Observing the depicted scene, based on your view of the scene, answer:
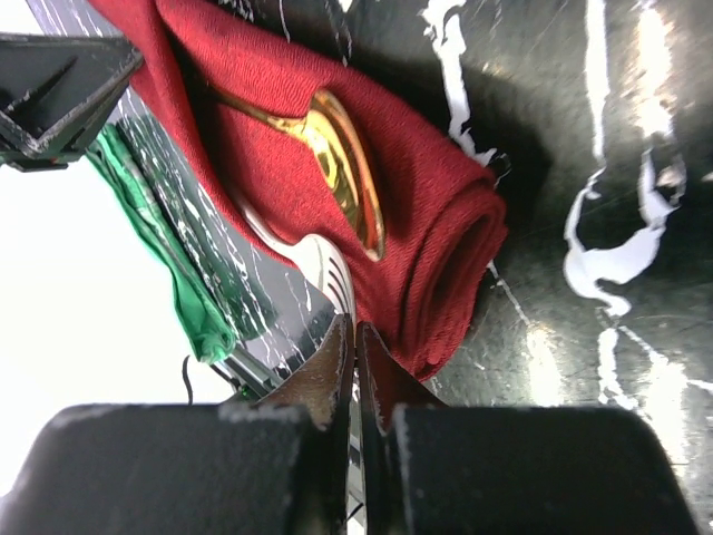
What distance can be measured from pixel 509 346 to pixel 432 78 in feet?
0.277

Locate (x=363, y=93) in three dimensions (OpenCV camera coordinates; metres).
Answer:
(0.001, -0.050, 0.121)

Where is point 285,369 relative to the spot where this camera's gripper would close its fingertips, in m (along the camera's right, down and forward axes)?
(-0.066, 0.067, 0.241)

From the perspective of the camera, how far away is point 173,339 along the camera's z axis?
30.14 inches

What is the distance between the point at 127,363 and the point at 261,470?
0.801 meters

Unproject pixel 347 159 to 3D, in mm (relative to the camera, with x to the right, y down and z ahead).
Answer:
(-4, -30, 119)

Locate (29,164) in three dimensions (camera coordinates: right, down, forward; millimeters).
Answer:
(-189, -61, 245)

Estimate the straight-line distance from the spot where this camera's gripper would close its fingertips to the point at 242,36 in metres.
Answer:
0.111

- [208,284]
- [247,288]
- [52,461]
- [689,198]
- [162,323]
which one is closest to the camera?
[52,461]

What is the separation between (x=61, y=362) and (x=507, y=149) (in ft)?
2.535

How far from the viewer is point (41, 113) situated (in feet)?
0.782

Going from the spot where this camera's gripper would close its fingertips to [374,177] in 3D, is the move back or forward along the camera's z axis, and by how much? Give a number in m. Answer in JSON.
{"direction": "back", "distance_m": 0.029}

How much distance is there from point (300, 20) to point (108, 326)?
0.698m

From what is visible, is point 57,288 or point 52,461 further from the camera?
point 57,288

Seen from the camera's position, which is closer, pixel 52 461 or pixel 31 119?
pixel 52 461

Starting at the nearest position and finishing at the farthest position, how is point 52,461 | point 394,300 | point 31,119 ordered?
point 52,461 < point 394,300 < point 31,119

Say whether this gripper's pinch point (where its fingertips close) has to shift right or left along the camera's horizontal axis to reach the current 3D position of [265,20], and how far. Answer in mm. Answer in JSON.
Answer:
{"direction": "left", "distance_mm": 33}

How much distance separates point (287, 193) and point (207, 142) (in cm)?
6.6

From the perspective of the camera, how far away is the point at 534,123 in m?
0.098

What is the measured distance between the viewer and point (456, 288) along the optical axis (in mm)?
125

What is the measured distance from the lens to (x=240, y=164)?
200 mm

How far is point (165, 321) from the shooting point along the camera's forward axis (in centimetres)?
75.1

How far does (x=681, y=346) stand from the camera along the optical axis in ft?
0.315

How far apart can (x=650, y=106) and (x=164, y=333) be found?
2.606 ft

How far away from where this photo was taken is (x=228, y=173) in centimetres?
21.2

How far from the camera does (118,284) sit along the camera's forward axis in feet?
2.283
